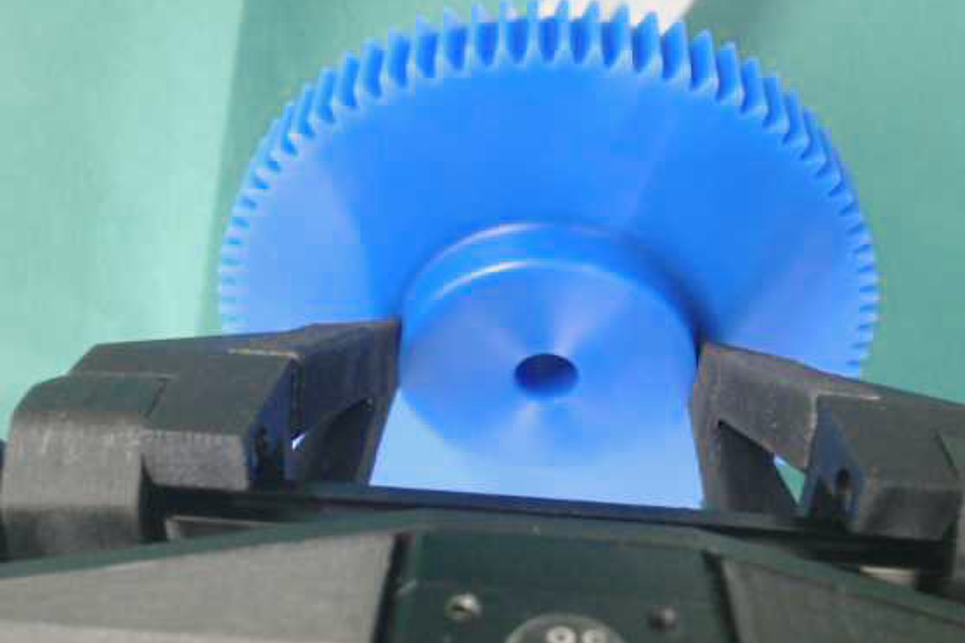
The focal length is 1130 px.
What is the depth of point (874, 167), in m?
0.304
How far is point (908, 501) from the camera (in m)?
0.118
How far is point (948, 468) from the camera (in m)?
0.120
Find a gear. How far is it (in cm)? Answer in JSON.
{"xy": [579, 198], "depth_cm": 17.5}
